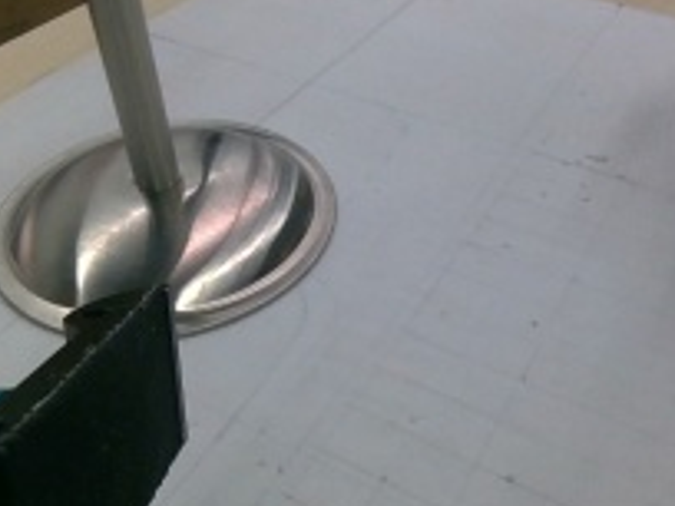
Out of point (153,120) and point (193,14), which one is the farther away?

point (193,14)

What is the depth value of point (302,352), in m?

about 0.269m

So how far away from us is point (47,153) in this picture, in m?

about 0.367m

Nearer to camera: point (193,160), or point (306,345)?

point (306,345)

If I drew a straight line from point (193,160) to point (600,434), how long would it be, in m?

about 0.219m

